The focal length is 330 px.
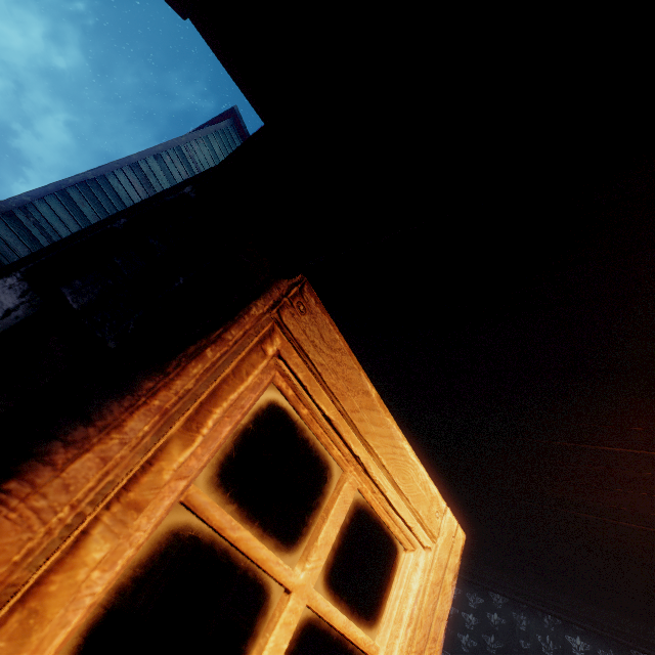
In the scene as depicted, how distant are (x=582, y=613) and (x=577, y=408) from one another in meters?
5.10

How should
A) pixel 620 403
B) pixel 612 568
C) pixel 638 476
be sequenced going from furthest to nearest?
1. pixel 612 568
2. pixel 638 476
3. pixel 620 403

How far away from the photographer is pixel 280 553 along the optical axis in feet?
14.8

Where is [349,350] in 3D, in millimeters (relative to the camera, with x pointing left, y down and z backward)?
(-67, 70, -1000)

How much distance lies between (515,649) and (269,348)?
786 centimetres

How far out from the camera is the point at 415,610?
1.11 metres

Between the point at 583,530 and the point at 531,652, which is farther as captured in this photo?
the point at 531,652

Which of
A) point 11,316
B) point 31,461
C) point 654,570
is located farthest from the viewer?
point 654,570

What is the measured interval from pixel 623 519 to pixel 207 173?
197 inches

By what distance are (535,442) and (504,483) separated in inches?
42.2

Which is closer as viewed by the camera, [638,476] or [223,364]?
[223,364]

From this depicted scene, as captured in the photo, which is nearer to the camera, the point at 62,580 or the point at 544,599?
the point at 62,580

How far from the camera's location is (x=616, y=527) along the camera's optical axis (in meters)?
3.63

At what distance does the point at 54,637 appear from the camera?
1.53 ft

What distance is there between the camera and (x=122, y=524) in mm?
526

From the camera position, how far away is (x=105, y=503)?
513 mm

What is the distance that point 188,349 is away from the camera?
2.09ft

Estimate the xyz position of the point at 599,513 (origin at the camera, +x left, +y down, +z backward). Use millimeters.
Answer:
(-3001, 2052, -3617)

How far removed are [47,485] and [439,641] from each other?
144 cm

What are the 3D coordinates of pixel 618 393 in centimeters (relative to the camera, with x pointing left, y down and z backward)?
(-230, 52, -259)

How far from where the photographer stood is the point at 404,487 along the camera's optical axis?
1.14m

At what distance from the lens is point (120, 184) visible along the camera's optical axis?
23.8 feet

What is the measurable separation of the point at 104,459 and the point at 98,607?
3.74m
